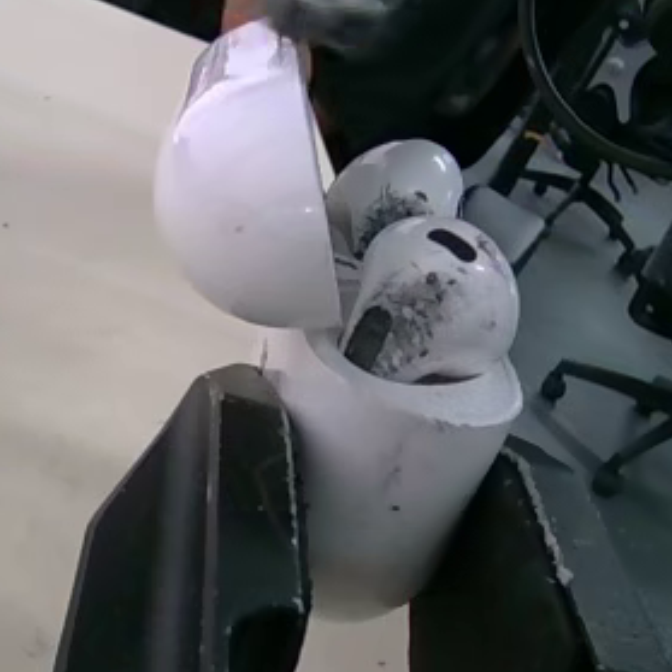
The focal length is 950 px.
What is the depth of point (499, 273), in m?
0.075
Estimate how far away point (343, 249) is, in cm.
8.3
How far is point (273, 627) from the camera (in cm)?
6.2
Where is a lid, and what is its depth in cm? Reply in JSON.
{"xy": [237, 177], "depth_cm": 7.1}
